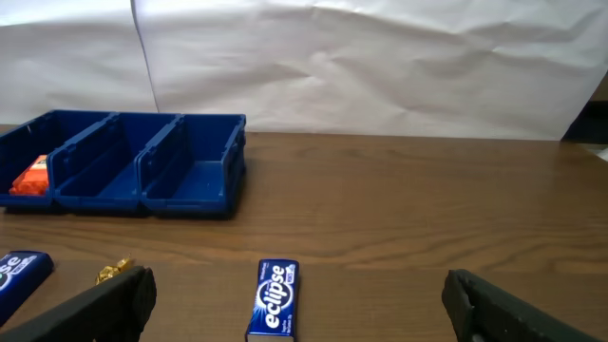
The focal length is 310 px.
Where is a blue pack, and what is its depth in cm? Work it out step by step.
Location: (273, 318)
Opposite edges: (255, 299), (296, 302)
Size in the image = sqrt((296 - 255)^2 + (302 - 299)^2) = 41 px
Physical size ≈ 3.3 cm
Distance = focal length * physical size / size in the image = 310 * 3.3 / 41 = 25.0 cm
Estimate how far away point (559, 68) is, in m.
0.542
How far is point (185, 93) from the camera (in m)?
0.568
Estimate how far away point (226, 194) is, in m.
0.353
